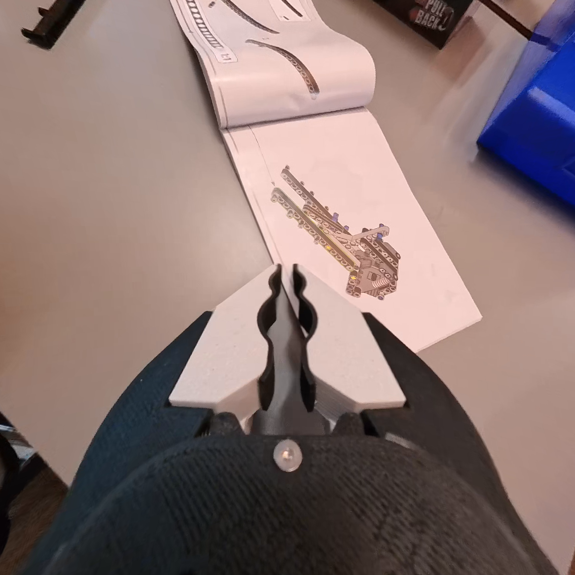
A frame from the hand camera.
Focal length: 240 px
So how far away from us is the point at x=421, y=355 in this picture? approx. 160 millimeters
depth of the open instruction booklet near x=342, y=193 approx. 183 millimeters
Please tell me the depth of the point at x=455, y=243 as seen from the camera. approx. 189 millimeters
